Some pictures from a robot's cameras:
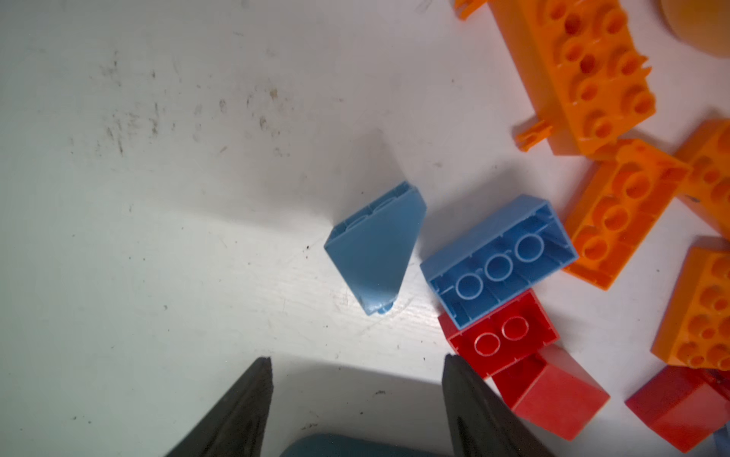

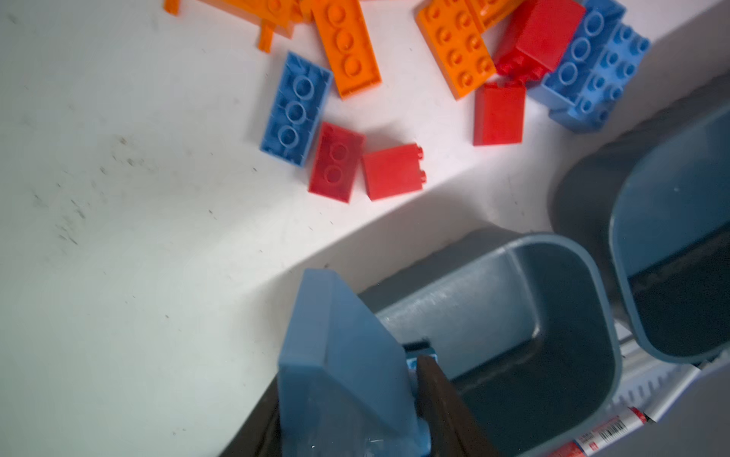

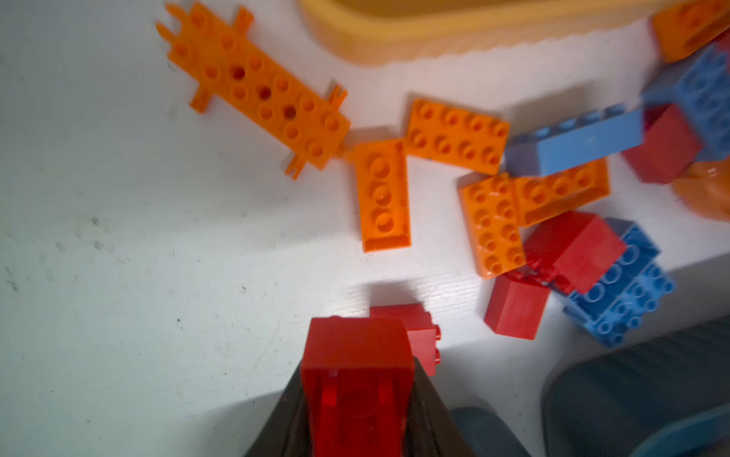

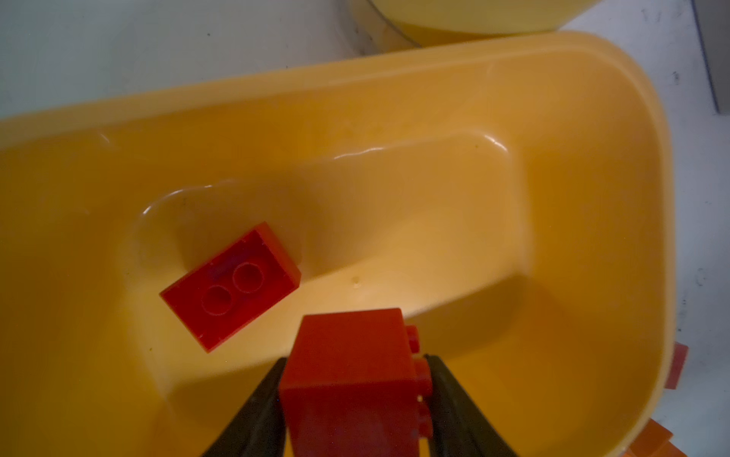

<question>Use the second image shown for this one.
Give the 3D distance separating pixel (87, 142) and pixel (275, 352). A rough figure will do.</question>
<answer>22 cm</answer>
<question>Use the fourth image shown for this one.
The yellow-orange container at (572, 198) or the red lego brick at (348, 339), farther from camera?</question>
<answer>the yellow-orange container</answer>
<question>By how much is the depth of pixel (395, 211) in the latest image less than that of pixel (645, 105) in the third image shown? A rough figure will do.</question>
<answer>3 cm</answer>
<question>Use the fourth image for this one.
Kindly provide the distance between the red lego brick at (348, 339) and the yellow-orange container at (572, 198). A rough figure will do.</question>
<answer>13 cm</answer>
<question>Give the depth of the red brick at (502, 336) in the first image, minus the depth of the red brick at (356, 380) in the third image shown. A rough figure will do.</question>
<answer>6 cm</answer>
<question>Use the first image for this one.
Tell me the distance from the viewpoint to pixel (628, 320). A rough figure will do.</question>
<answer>15 cm</answer>
